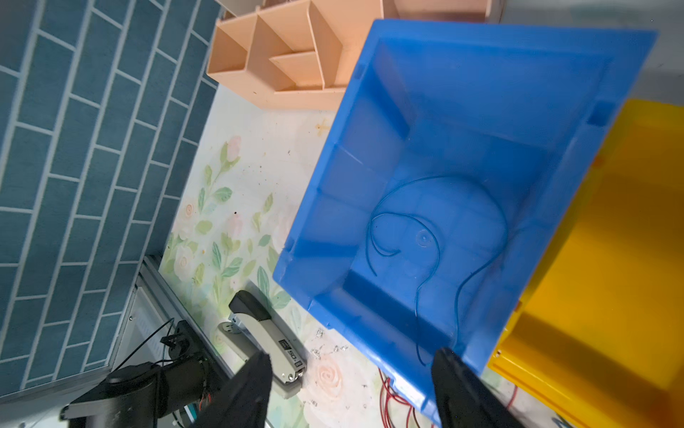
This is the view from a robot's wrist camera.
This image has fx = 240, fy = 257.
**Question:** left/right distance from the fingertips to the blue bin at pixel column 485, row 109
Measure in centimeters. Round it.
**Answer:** 11 centimeters to the right

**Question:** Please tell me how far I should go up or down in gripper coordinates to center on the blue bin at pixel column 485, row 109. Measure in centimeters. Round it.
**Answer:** 8 centimeters up

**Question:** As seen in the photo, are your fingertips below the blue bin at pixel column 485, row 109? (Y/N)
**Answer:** Y

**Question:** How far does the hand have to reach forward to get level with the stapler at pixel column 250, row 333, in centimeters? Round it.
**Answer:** 17 centimeters

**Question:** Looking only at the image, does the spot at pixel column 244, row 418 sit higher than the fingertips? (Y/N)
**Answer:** N

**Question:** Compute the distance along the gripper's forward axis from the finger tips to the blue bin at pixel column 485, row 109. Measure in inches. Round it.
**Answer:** 6 inches

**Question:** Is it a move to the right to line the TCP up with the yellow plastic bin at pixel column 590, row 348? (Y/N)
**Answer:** Y

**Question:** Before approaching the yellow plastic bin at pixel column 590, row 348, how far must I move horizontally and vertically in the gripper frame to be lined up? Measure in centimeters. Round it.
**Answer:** 19 centimeters to the right and 7 centimeters down

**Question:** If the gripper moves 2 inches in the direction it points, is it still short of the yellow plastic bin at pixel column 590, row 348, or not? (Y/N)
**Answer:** Y

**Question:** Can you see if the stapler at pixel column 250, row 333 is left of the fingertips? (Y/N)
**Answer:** Y

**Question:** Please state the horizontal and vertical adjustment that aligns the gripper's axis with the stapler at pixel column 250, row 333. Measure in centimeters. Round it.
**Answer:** 13 centimeters to the left and 19 centimeters down

